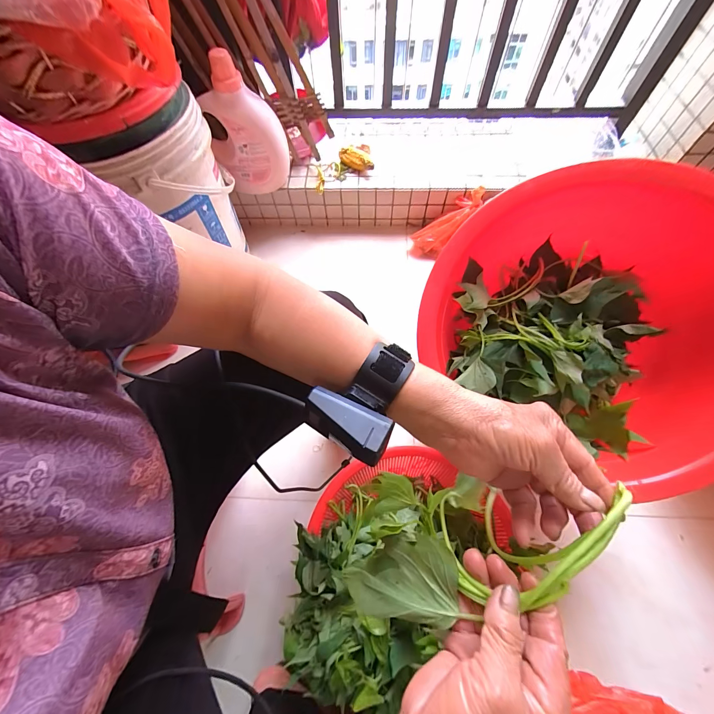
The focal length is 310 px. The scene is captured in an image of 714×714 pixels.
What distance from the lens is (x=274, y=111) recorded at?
2.530ft

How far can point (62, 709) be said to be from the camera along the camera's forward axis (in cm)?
15.4

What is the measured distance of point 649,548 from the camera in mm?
603

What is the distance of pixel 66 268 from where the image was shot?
14.3cm

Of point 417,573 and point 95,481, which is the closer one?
point 95,481

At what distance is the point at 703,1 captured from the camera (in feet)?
2.067

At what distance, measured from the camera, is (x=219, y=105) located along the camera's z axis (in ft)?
2.300

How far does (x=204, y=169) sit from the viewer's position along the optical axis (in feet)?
2.074

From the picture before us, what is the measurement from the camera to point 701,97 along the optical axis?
73.0 centimetres

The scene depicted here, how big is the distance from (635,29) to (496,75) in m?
0.351

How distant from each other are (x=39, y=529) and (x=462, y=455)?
0.248 meters

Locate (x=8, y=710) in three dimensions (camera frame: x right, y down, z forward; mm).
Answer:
(-155, 157, 139)

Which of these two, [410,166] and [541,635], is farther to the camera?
[410,166]

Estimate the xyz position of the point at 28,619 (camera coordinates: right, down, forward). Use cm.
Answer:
(-16.7, 13.3, 15.9)

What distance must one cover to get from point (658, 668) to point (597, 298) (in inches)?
24.82

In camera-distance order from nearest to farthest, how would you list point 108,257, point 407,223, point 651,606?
point 108,257 < point 651,606 < point 407,223

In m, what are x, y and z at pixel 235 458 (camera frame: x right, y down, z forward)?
(-0.154, 0.128, 0.394)

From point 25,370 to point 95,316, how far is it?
0.038 metres

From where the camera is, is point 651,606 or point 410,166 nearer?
point 651,606

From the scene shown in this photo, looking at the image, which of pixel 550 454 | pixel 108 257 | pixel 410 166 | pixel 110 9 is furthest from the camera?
pixel 410 166

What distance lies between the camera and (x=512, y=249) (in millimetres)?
460

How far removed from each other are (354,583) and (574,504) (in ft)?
0.594

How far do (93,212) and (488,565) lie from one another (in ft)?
1.051
